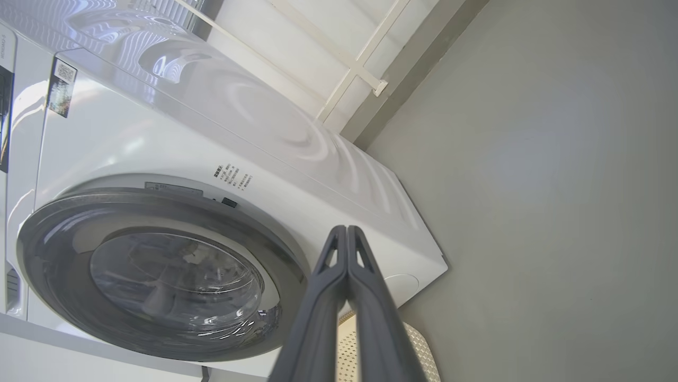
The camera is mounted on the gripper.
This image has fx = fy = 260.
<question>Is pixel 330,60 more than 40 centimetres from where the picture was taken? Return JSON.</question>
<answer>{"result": true}</answer>
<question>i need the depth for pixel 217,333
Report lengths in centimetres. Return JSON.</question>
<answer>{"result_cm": 52.7}</answer>
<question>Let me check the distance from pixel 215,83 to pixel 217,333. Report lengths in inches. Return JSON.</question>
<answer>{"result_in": 19.3}</answer>
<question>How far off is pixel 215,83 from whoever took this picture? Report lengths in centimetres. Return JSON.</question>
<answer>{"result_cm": 44.2}</answer>
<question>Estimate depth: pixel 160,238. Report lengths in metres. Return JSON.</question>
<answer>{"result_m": 0.387}</answer>
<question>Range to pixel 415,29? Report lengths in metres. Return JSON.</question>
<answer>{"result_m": 1.048}</answer>
